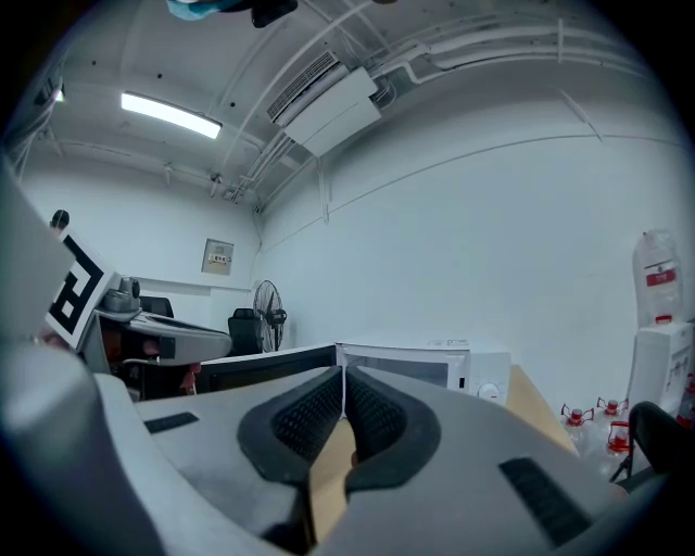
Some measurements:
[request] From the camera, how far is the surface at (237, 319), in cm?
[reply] The camera is 199.7 cm from the surface at (237, 319).
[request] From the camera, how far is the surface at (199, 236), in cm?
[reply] The camera is 186.2 cm from the surface at (199, 236).
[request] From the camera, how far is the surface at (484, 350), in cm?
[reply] The camera is 25.2 cm from the surface at (484, 350).
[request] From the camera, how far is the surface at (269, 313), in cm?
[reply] The camera is 147.3 cm from the surface at (269, 313).
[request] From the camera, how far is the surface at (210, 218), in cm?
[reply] The camera is 198.1 cm from the surface at (210, 218).
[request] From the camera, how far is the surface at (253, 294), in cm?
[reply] The camera is 241.0 cm from the surface at (253, 294).
